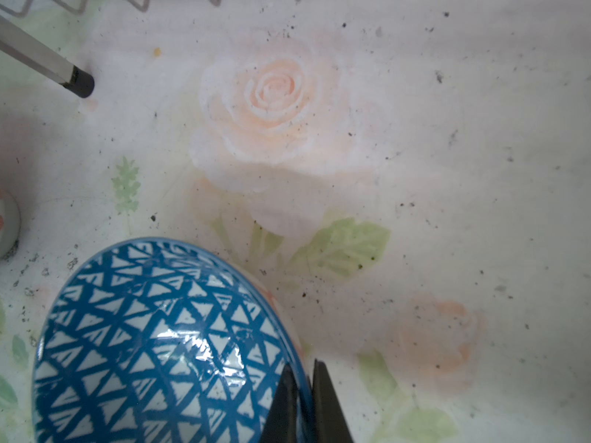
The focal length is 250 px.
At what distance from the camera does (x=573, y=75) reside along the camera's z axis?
0.113 metres

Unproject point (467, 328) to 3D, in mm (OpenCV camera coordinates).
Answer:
(83, 48, 113)

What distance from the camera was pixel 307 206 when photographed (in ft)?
0.451

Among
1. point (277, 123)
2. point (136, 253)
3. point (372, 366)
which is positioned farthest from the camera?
point (277, 123)

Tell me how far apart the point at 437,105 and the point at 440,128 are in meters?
0.012

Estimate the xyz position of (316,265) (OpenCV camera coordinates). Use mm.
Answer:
(12, 23, 133)

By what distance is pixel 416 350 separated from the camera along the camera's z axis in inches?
4.63

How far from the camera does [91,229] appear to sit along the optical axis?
17.1 cm

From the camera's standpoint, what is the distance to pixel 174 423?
122 millimetres

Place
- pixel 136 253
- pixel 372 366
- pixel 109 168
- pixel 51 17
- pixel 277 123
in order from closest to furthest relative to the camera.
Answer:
pixel 136 253 < pixel 372 366 < pixel 277 123 < pixel 109 168 < pixel 51 17

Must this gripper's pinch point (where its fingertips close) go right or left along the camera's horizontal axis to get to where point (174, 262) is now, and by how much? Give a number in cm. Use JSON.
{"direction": "left", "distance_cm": 5.5}

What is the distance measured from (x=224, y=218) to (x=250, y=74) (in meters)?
0.082

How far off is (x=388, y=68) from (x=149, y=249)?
0.141 m

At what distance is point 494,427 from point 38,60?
0.302 m

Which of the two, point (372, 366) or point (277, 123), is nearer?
point (372, 366)

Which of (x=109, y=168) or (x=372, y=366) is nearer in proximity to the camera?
(x=372, y=366)

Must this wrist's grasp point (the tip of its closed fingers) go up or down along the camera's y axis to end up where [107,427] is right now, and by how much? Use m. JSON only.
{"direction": "down", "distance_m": 0.032}

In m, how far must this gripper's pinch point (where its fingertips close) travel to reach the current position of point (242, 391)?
0.050

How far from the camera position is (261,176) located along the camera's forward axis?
5.72 inches

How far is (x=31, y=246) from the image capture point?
183 mm

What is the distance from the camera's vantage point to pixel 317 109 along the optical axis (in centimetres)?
14.1

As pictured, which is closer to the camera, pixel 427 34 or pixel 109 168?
pixel 427 34

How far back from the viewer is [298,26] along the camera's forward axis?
148 millimetres

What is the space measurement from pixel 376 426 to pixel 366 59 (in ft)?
0.587

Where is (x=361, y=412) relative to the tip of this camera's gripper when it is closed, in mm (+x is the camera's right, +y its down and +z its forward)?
(31, 36, 29)

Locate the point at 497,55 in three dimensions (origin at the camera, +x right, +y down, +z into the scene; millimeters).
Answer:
(99, -76, 121)

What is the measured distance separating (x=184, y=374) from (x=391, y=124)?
0.164 meters
